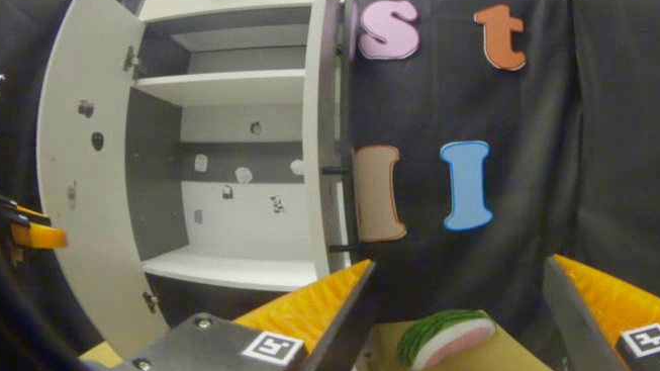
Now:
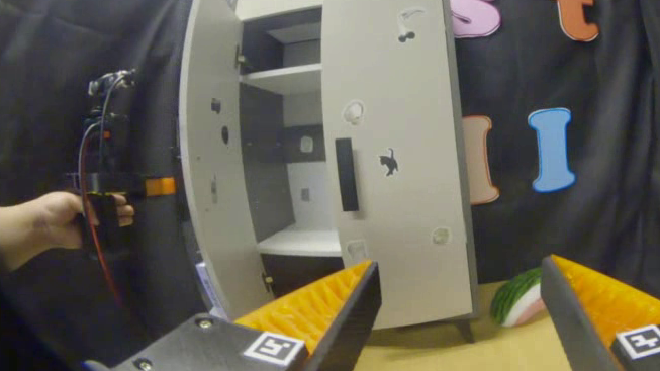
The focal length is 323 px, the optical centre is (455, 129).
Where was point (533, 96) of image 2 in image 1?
[447, 127]
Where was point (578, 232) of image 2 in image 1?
[496, 271]
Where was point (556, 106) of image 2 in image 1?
[473, 139]
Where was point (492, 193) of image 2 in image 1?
[398, 230]
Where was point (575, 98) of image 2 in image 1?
[495, 131]
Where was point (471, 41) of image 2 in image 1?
[384, 64]
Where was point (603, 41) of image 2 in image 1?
[530, 71]
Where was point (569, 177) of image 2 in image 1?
[485, 215]
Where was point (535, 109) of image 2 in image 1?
[449, 141]
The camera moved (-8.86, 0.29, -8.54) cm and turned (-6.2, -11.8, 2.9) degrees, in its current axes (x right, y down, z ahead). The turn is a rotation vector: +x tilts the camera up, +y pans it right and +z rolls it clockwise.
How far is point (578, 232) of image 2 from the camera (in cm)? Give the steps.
In image 1: (496, 271)
Lens distortion: too large to triangulate
Estimated depth ≈ 108.8 cm
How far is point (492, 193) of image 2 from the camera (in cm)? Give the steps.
In image 1: (398, 230)
Lens distortion: too large to triangulate
Estimated depth ≈ 105.2 cm
